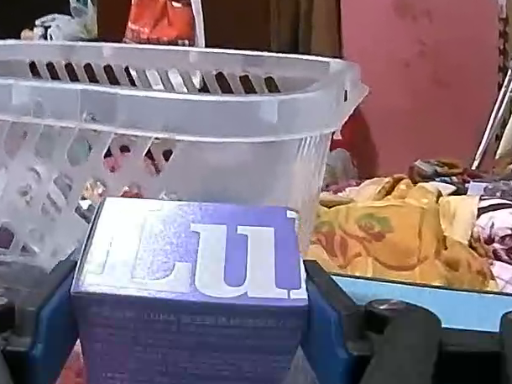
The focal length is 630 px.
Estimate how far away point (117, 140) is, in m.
0.233
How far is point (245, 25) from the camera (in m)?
2.492
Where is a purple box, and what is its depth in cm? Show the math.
Position in the image: (188, 298)
Opposite edges: (72, 294), (307, 308)
Span in the image = √((307 - 72)² + (308 - 294)²) = 235 px
Actual span ≈ 4.5 cm
Depth = focal length · actual span / span in the image = 630 · 4.5 / 235 = 12.1 cm
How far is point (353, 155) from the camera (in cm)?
267.1
